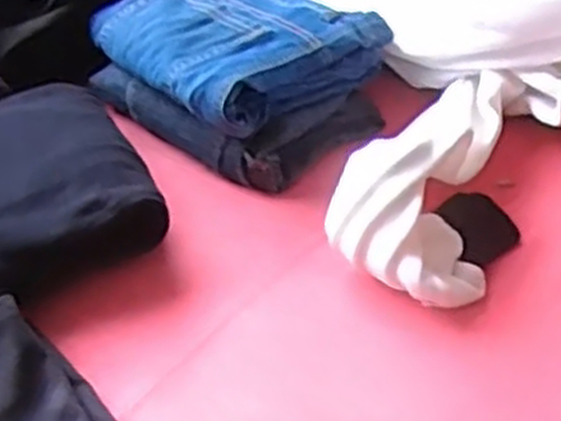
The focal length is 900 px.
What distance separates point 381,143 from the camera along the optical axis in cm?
69.7

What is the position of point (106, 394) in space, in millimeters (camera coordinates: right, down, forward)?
(-126, 133, 640)

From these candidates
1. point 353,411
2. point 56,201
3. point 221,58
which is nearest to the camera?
point 353,411

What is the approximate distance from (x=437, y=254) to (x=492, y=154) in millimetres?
153

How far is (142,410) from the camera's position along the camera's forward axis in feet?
2.09

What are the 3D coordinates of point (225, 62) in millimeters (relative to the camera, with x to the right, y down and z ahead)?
(-48, -127, 769)

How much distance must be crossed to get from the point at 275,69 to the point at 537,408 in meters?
0.34

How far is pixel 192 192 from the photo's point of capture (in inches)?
31.22

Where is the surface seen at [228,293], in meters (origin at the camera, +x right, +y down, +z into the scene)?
(-0.043, 0.067, 0.725)

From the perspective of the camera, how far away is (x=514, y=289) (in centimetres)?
70.1

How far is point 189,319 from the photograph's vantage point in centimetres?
70.7

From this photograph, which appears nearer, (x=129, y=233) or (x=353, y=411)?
(x=353, y=411)

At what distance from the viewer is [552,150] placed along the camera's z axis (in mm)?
810

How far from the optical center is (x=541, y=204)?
766 millimetres

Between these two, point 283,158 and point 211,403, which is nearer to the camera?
point 211,403

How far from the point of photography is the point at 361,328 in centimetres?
68.1

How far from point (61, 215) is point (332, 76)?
0.28 meters

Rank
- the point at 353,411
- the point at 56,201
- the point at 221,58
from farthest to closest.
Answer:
the point at 221,58 → the point at 56,201 → the point at 353,411

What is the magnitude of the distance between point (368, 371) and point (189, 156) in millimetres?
284

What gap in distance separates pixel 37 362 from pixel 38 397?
2.4cm

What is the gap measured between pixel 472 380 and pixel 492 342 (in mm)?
39

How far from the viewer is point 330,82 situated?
2.705 feet
